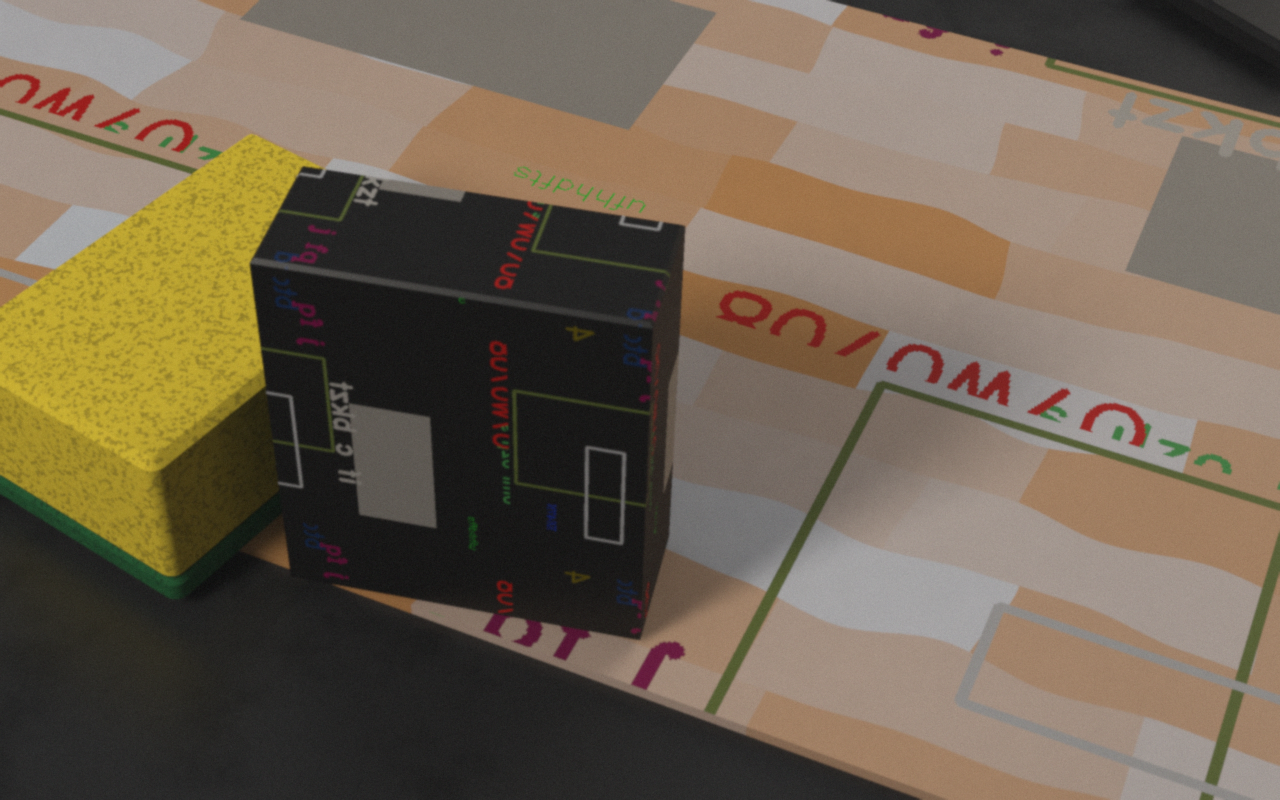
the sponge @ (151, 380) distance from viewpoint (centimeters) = 41.7
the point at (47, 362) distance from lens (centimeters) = 42.0
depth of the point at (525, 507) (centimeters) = 40.3
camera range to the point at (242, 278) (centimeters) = 44.0
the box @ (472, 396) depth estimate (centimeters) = 38.6
